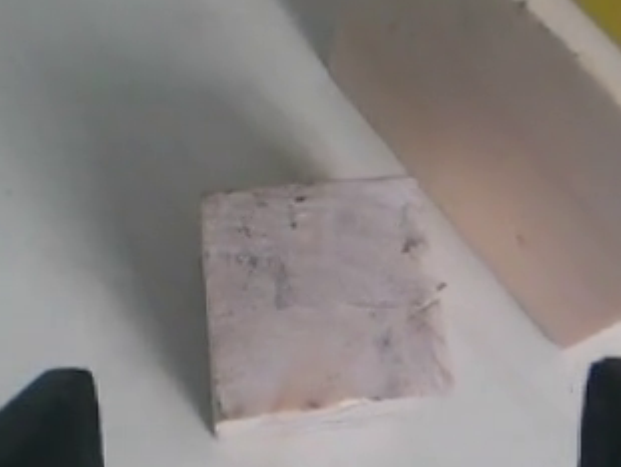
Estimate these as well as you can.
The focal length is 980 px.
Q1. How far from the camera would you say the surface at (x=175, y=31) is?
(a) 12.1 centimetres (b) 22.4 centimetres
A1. (b) 22.4 centimetres

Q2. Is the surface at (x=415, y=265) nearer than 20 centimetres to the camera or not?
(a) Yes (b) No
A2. (a) Yes

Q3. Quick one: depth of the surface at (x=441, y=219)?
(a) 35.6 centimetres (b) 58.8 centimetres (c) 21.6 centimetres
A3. (c) 21.6 centimetres

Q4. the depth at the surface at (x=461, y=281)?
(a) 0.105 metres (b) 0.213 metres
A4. (b) 0.213 metres

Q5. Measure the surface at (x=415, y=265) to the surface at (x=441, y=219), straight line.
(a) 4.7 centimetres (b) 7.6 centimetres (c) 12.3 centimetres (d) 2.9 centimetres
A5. (a) 4.7 centimetres

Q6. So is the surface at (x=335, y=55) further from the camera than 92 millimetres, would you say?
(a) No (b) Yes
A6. (b) Yes

